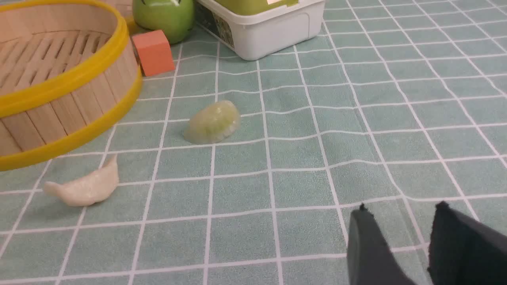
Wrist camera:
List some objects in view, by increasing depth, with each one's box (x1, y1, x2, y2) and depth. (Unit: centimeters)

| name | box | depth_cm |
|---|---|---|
| yellow wooden basket | [0, 0, 142, 171] | 30.1 |
| pale green oval object | [183, 100, 240, 144] | 32.0 |
| orange block | [132, 30, 175, 76] | 39.9 |
| white plastic container | [196, 0, 325, 61] | 40.0 |

